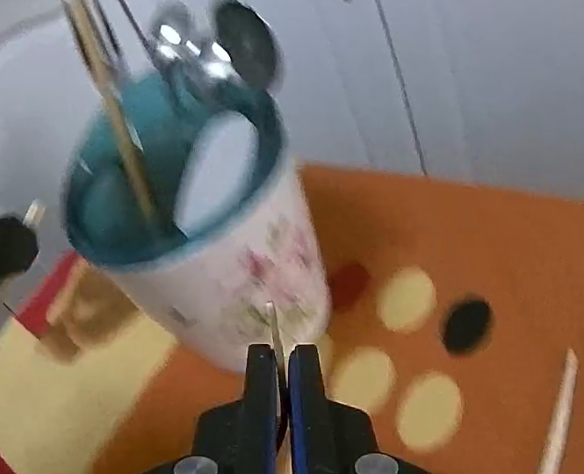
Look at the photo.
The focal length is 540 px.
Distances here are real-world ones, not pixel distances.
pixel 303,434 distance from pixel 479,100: 60.2 cm.
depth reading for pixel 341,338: 30.3 cm.
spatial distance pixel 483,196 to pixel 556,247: 6.5 cm.
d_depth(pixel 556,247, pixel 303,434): 19.8 cm.
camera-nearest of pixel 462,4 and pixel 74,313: Pixel 74,313.
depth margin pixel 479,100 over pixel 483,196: 27.6 cm.
